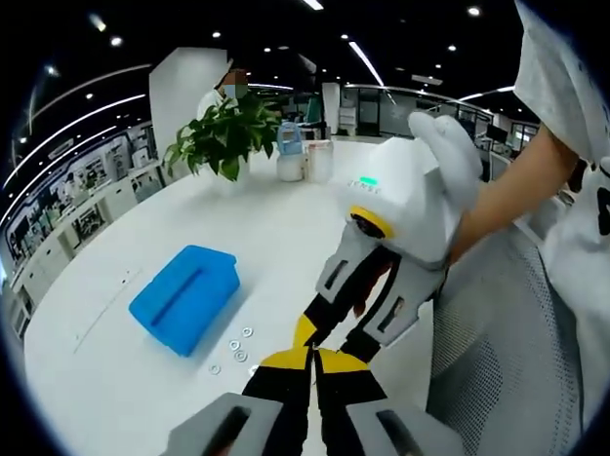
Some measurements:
Say the depth of pixel [425, 267]. Approximately 11.1 cm.
is pixel [290, 190] nearer to camera compared to pixel [274, 92]
(Y/N) Y.
So how far away from us is pixel [371, 96] in this picture? Approximately 474.9 cm.
please estimate depth for pixel [223, 215] Approximately 53.0 cm.
Between pixel [395, 283] and pixel [196, 356], which is further from where the shot was taken? Pixel [196, 356].
What is the Euclidean distance between pixel [274, 92] and pixel [196, 356]? Approximately 563.4 cm.
